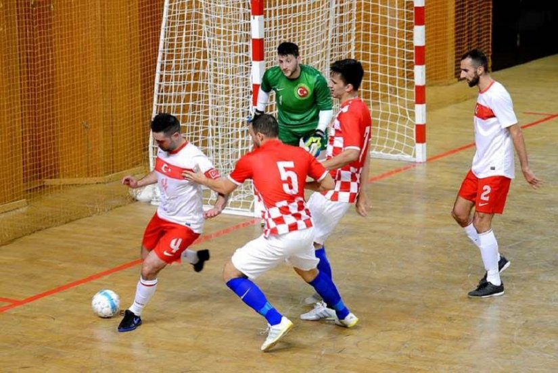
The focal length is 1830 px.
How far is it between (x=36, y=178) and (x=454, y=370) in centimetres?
1069

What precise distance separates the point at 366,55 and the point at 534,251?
504 inches

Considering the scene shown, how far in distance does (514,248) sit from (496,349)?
4557 mm

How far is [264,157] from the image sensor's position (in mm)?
12416

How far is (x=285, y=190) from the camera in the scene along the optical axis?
40.5 feet

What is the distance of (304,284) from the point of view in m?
15.6

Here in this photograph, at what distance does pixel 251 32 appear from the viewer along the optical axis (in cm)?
1907

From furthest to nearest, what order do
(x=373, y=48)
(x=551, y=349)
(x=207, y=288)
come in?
(x=373, y=48) → (x=207, y=288) → (x=551, y=349)

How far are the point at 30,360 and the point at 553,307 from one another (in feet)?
13.9

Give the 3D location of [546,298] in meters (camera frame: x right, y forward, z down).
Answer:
(2.17, 14.78, 0.91)

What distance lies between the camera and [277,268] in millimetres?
16372

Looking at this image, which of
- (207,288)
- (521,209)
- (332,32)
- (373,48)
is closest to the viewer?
(207,288)

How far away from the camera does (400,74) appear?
3199 cm

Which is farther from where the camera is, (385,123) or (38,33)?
(385,123)

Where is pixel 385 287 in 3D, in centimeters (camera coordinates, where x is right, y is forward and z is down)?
(90, 1537, 85)

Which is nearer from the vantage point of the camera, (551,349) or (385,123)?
(551,349)

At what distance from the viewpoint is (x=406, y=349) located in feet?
42.3

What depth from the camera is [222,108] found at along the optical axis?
22.1m

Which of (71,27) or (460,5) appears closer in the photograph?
(71,27)

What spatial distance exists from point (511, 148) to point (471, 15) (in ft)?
69.8

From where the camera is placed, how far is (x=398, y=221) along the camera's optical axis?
19.0 meters

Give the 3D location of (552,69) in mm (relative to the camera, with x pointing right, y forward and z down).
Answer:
(5667, 37890, -2420)

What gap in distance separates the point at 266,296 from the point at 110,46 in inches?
316
